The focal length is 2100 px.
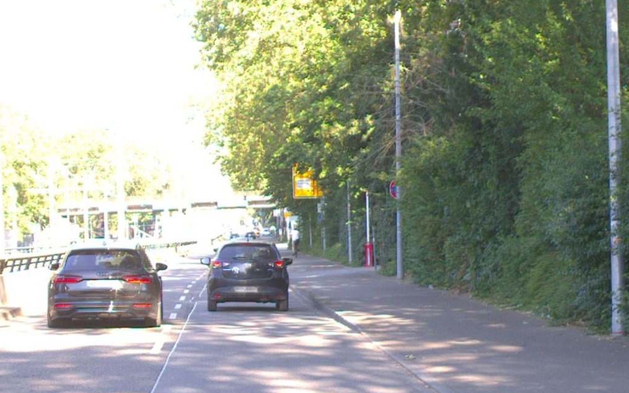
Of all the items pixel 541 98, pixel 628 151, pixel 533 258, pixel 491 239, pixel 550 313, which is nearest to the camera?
pixel 628 151

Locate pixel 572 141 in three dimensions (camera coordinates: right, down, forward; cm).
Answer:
(404, -87, 3302)

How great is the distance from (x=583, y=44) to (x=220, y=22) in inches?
1312

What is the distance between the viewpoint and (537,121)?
3353 centimetres

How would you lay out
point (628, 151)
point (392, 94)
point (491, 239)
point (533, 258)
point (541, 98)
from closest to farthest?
point (628, 151), point (541, 98), point (533, 258), point (491, 239), point (392, 94)

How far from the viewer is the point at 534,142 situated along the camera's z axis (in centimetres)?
3876

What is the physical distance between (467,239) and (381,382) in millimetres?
25576

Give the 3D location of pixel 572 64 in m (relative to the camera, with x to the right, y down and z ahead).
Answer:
(3.80, -1.93, 30.97)

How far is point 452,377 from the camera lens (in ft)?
75.3

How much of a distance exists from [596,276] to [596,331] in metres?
0.76

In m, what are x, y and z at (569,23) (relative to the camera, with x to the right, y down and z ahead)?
(3.67, -2.48, 30.41)

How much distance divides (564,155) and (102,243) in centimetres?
778

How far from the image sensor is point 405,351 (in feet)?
91.5

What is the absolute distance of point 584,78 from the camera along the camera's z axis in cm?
3084

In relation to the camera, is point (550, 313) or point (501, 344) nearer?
point (501, 344)

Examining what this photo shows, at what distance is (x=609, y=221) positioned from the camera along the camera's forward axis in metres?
27.5

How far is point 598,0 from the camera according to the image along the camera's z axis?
2963 centimetres

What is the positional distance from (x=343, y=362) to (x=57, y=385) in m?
5.33

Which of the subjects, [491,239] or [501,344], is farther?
[491,239]

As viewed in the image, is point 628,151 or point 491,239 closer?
point 628,151

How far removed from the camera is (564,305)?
32.8 meters

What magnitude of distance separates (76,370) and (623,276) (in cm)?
766

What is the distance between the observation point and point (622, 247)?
26048 millimetres
